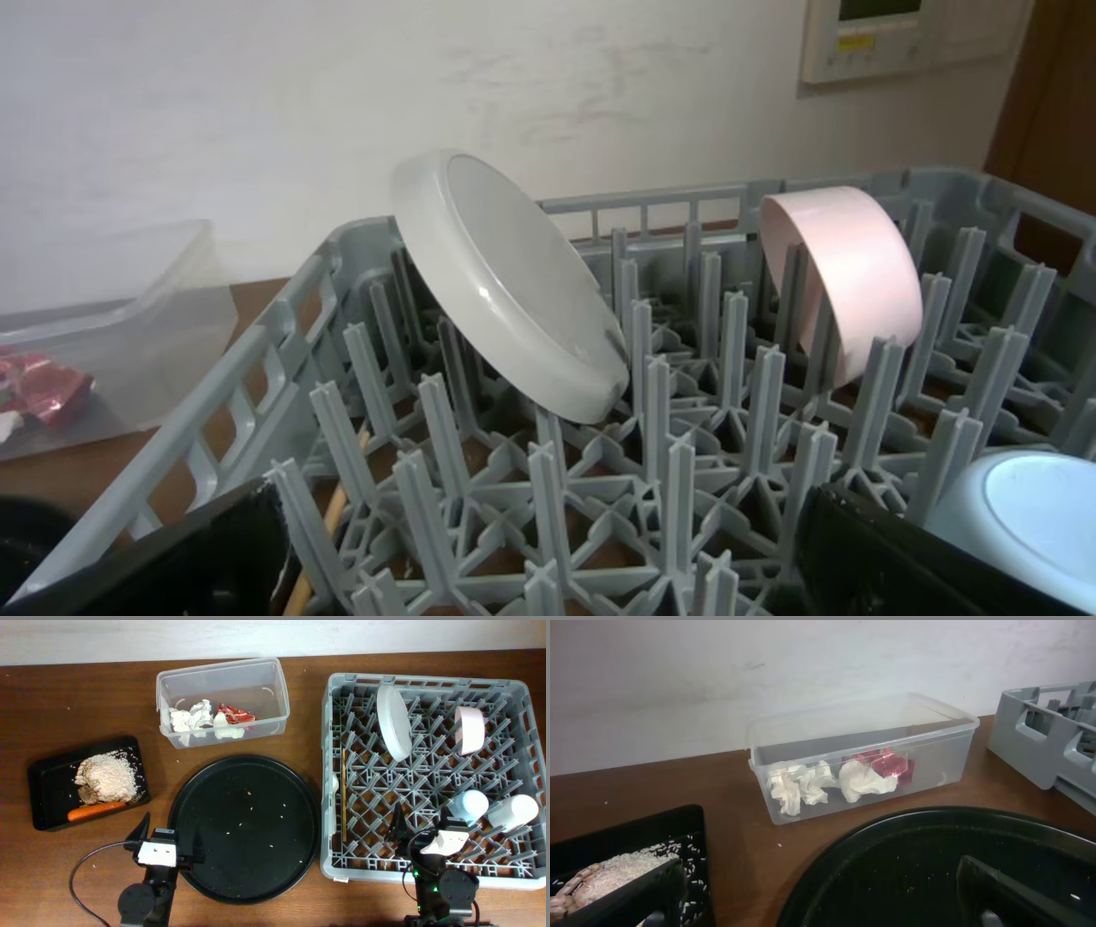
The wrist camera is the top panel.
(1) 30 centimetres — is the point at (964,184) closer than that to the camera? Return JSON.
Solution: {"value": false}
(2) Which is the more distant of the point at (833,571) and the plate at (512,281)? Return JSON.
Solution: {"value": "plate at (512,281)"}
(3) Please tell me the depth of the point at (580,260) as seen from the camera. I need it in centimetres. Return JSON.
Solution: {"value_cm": 38.4}
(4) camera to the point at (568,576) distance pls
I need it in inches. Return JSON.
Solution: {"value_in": 9.8}
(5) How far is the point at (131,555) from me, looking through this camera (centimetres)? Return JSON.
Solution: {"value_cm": 6.5}
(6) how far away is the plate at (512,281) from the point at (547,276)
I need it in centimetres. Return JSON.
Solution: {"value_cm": 5.0}
